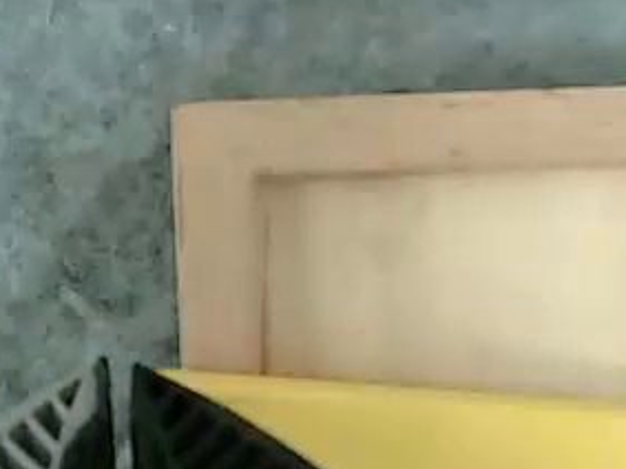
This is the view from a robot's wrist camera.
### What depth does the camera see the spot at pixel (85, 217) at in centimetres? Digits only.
13.6

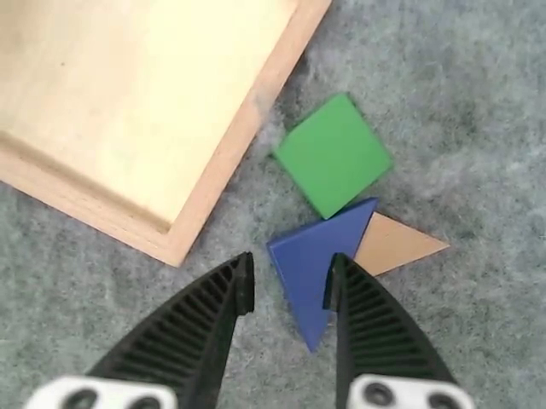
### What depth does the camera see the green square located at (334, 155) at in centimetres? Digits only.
15.1

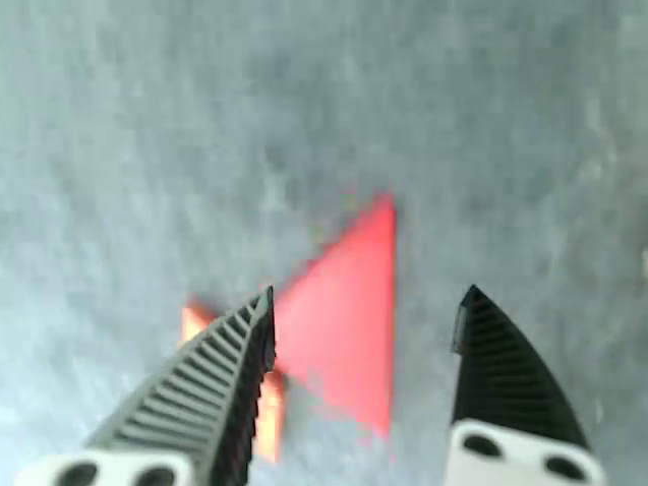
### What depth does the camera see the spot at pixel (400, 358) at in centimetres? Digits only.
16.8

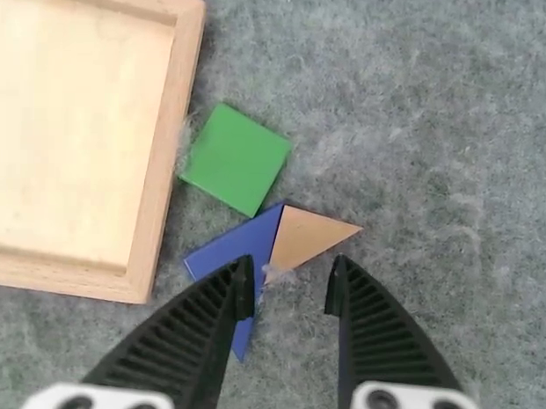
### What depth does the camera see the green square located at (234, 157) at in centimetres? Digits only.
16.3

